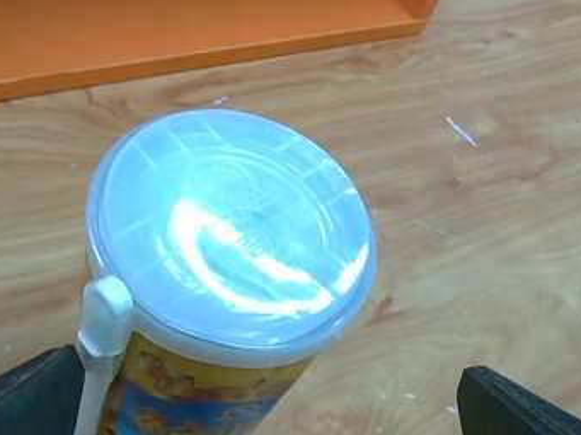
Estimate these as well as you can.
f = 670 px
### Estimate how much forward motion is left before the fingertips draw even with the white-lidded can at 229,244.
Around 0.016 m forward.

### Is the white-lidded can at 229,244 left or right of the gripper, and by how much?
About 0.009 m to the left.

